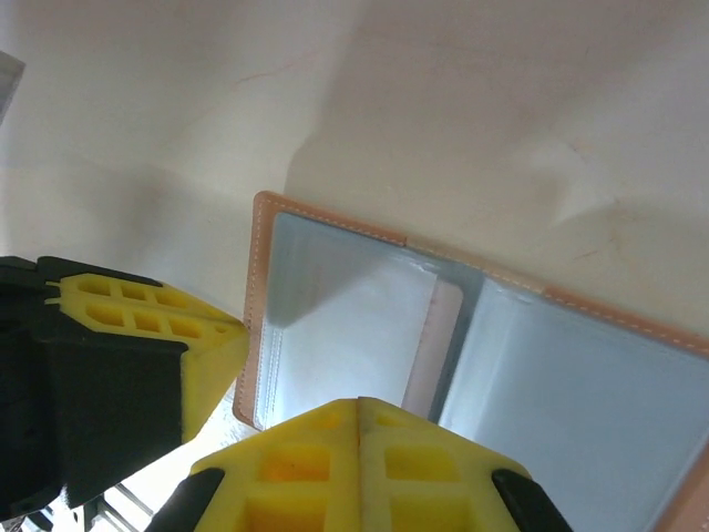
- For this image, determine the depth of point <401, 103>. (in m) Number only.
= 0.129
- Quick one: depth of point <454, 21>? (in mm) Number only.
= 116
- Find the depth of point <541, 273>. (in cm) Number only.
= 12.1
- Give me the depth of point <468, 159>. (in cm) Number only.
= 12.3
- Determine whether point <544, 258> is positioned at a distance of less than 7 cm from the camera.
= nope
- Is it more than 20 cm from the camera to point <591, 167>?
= nope
